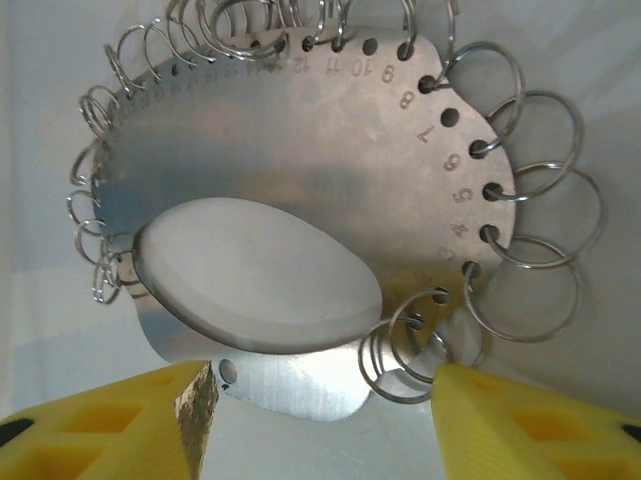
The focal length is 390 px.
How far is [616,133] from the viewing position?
0.076 metres

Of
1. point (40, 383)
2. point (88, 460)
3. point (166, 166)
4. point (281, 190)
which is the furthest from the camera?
point (40, 383)

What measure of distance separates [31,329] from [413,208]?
10.44 inches

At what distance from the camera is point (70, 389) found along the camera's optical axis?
0.225m

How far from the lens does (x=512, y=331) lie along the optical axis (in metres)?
0.090

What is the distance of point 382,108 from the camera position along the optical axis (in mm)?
100

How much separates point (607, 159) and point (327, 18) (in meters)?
0.077

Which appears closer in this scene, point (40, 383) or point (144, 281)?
point (144, 281)

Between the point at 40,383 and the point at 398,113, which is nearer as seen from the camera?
the point at 398,113

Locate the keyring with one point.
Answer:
[342,37]

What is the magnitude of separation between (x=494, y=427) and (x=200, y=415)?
0.060 metres

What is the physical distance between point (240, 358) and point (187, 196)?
0.063 m

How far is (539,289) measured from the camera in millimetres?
86

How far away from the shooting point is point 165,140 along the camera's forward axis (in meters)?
0.151

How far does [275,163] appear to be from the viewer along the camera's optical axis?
124 mm

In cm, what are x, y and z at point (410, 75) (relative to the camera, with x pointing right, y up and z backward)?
(2.2, 4.0, -9.5)

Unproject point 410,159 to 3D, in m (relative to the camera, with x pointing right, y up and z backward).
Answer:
(0.023, 0.020, -0.098)

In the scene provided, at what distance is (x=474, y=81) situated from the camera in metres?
0.090
